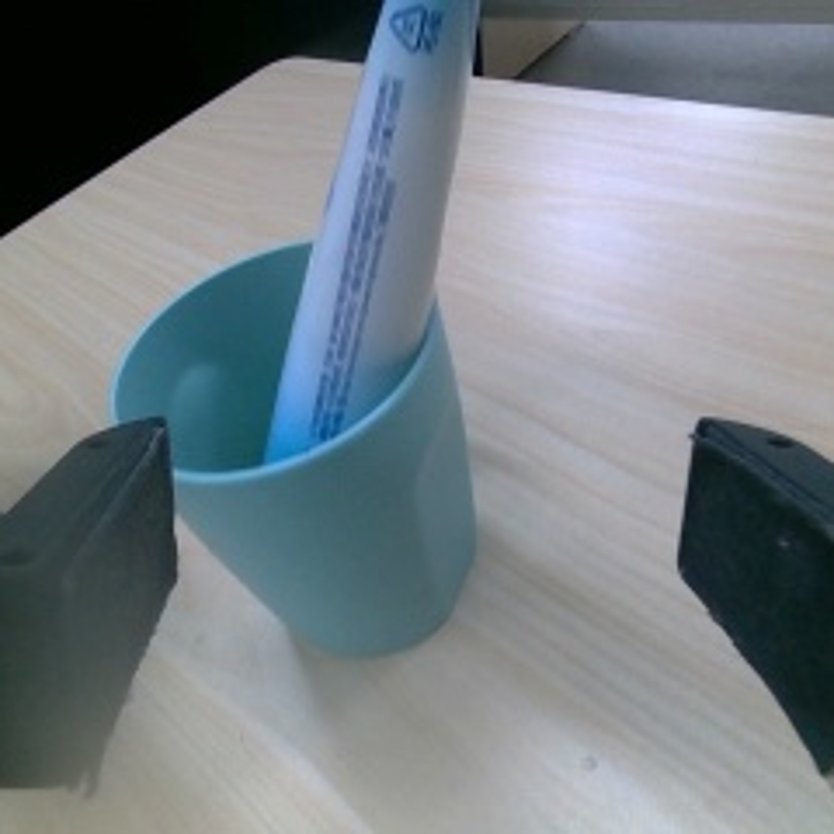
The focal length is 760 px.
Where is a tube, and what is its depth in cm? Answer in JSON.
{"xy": [366, 300], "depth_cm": 15.3}
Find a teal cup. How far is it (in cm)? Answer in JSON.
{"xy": [335, 526], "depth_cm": 17.6}
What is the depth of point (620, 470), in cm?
25.6
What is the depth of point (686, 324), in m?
0.293
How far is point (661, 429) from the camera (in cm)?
26.3
